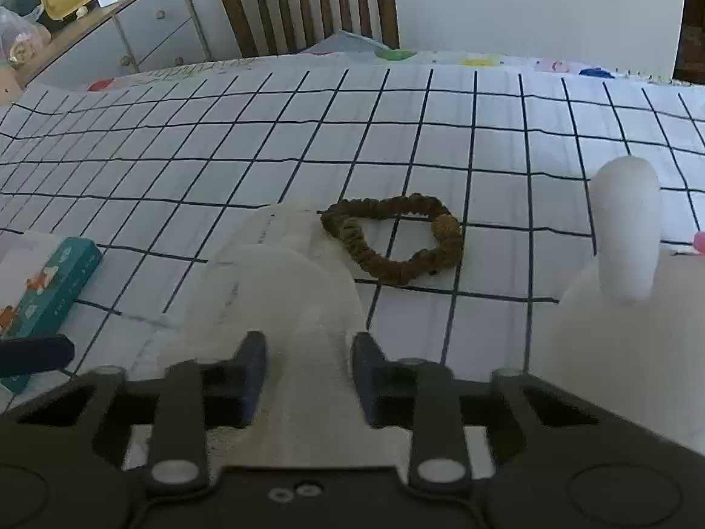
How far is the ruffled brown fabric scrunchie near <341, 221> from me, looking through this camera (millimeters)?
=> 240 mm
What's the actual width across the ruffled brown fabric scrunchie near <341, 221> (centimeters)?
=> 6.2 cm
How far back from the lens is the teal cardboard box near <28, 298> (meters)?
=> 0.245 m
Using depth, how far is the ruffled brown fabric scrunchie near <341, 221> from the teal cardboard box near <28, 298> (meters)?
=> 0.202 m
